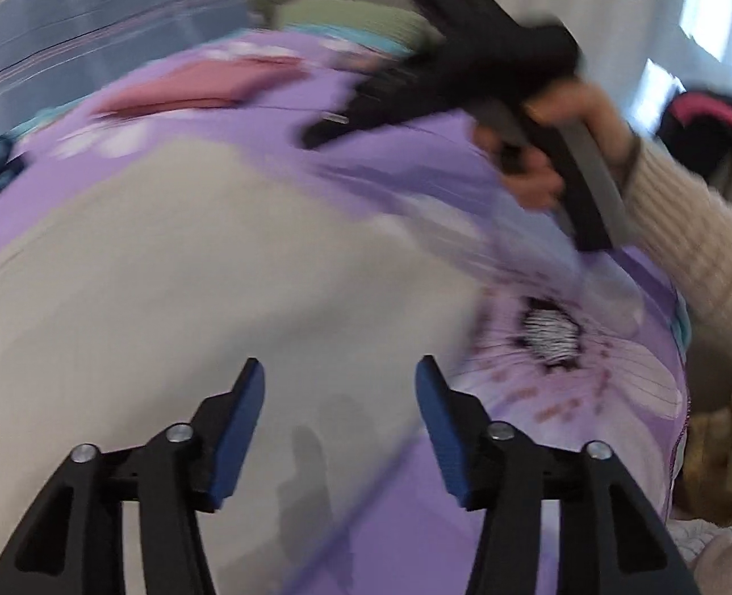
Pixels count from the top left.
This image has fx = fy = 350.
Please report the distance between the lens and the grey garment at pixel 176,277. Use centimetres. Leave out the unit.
17.7
